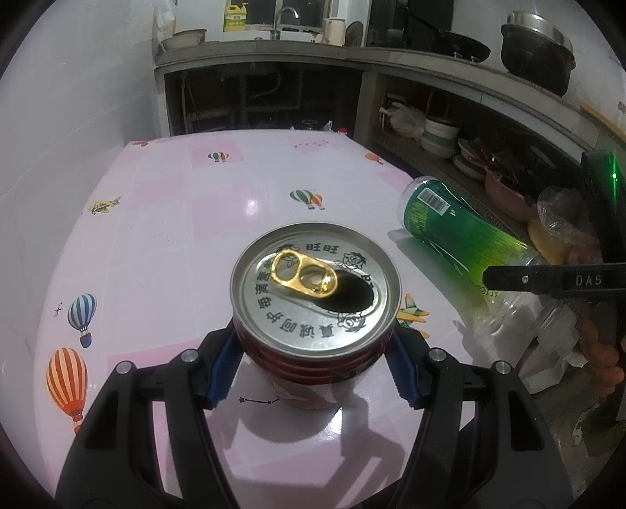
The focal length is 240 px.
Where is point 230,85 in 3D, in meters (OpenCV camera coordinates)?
(-0.519, -1.009, 1.165)

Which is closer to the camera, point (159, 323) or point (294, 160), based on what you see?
point (159, 323)

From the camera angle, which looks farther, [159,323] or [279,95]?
[279,95]

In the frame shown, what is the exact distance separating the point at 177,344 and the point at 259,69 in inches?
50.82

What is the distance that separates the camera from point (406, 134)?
3.175 ft

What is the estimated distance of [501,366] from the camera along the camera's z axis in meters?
0.061

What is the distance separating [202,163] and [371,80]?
95.5 centimetres

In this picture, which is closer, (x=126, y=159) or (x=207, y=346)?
(x=207, y=346)

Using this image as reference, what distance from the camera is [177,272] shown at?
19.8cm

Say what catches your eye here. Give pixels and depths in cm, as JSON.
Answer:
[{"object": "red can", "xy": [315, 309], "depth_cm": 8.3}, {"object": "worktop", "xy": [164, 219], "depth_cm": 25.2}]

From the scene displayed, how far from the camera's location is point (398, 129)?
987 mm

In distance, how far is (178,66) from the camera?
0.721m

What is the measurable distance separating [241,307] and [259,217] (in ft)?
0.654

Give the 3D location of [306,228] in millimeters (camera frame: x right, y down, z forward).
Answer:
(-3, -9, 107)

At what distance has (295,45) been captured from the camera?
828mm

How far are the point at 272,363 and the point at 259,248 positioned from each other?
0.047 m

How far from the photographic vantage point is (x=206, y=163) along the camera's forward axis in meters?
0.371

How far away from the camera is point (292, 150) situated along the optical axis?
1.423ft
